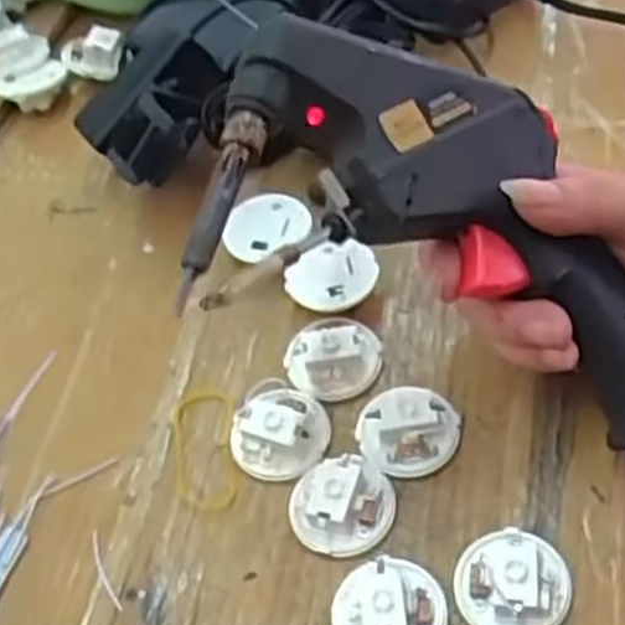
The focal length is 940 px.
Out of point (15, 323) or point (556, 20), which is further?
point (556, 20)

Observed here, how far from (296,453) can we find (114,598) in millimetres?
84

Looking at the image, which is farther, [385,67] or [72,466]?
[72,466]

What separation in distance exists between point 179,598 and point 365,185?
163mm

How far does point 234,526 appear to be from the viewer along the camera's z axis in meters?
0.355

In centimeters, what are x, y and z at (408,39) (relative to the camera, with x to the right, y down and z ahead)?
(4.9, -13.8, 47.9)

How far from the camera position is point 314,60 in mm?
295

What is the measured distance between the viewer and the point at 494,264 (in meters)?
0.309

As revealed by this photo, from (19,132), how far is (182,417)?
0.213 meters

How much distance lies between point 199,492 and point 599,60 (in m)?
0.292

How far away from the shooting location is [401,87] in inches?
12.14

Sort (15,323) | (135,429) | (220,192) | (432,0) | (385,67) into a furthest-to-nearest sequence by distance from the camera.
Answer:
(432,0)
(15,323)
(135,429)
(385,67)
(220,192)

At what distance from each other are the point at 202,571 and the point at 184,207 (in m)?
0.189

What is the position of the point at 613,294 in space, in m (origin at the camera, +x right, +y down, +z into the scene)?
(0.103, -0.006, 0.321)

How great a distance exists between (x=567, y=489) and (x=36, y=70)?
349mm

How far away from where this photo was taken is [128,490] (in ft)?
1.208

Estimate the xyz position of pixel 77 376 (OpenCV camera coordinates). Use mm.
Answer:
(-101, 27, 407)

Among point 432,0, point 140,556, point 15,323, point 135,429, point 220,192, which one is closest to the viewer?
point 220,192

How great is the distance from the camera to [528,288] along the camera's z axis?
1.043 ft

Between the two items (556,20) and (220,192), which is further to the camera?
(556,20)

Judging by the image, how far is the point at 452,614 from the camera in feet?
1.051

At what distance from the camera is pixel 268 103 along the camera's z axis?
0.287 m

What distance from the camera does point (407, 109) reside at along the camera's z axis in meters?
0.304
